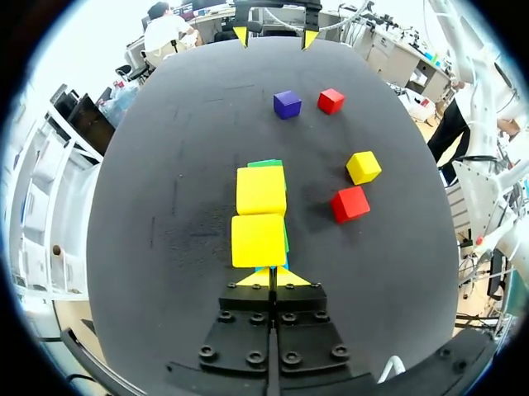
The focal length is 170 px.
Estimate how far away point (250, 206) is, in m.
0.111
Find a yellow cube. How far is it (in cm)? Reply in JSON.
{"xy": [258, 235], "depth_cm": 10.7}
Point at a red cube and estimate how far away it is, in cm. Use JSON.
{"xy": [350, 204], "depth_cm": 17.2}
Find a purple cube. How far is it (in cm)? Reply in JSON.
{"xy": [287, 102], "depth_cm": 22.1}
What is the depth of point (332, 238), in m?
0.191
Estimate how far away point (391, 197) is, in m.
0.208
